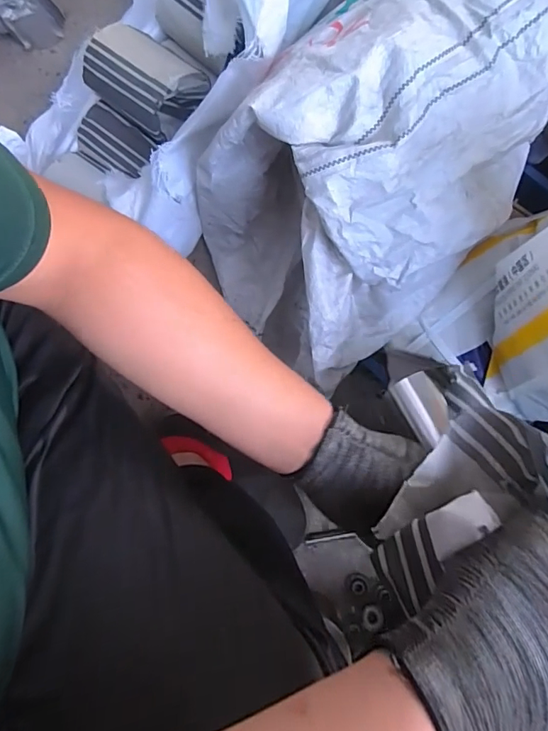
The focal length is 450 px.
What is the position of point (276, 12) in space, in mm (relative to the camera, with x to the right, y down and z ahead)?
(4, -444, 459)

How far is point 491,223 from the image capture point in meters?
0.50

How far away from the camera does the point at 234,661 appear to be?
1.075ft

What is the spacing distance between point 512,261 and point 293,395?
11.76 inches

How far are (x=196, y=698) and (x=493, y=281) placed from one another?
1.683ft

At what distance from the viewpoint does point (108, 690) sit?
12.40 inches

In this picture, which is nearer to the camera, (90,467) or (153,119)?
(90,467)

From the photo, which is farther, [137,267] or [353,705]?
[137,267]

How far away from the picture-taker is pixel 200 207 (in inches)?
25.69

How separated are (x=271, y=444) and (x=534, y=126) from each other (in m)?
0.45

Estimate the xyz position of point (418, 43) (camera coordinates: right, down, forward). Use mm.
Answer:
(145, -320, 371)

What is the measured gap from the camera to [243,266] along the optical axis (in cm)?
73.2

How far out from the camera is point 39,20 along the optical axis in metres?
0.74

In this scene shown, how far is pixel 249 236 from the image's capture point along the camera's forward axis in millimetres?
726

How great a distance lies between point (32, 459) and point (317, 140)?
14.72 inches

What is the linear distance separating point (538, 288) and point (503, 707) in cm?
33.1

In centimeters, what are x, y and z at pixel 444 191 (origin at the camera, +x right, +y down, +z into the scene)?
(18.2, -19.2, 44.2)

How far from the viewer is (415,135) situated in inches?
15.55

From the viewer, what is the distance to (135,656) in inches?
12.74

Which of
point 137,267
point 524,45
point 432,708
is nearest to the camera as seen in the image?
point 432,708

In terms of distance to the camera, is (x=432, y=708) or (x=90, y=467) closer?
(x=432, y=708)

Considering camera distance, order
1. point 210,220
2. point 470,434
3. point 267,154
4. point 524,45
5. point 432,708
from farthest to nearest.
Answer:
1. point 210,220
2. point 267,154
3. point 524,45
4. point 470,434
5. point 432,708

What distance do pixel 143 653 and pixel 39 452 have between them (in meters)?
0.14
